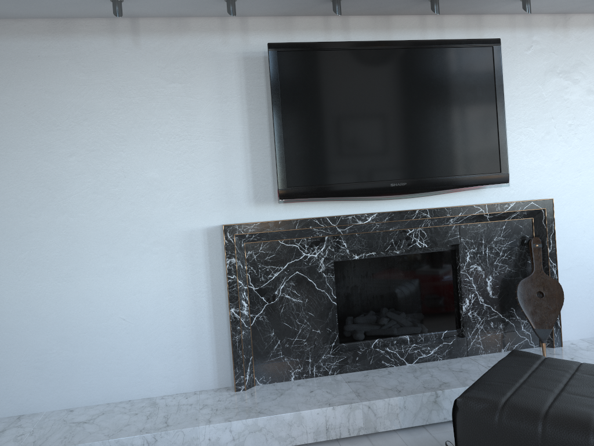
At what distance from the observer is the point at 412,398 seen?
7.15 feet

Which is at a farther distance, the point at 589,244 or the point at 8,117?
the point at 589,244

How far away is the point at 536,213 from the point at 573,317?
621 millimetres

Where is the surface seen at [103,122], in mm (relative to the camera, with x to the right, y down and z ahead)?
(-873, -361, 2319)

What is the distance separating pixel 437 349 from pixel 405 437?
564 millimetres

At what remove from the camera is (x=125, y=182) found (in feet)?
7.66

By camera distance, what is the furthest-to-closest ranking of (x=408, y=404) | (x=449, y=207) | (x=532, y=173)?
(x=532, y=173), (x=449, y=207), (x=408, y=404)

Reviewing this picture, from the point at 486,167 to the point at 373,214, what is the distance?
0.61 meters

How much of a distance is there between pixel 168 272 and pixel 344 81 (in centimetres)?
121

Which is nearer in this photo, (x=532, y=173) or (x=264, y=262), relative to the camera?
(x=264, y=262)

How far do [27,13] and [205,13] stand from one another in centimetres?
75

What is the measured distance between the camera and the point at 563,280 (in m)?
2.74

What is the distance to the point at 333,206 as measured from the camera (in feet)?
8.24

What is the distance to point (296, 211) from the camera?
2.48 metres

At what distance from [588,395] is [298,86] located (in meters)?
1.63

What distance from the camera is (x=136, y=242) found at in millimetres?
2347

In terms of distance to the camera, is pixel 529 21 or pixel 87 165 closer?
pixel 87 165

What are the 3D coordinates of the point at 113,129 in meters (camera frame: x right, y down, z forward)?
(-0.83, -0.33, 2.33)

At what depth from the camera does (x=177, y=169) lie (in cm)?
238

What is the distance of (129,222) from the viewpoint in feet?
7.68

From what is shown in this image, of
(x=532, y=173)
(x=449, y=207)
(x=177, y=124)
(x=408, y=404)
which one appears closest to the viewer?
(x=408, y=404)

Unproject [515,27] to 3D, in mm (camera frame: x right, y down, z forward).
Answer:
(1138, -913, 2679)

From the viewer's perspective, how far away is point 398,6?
2.44 meters
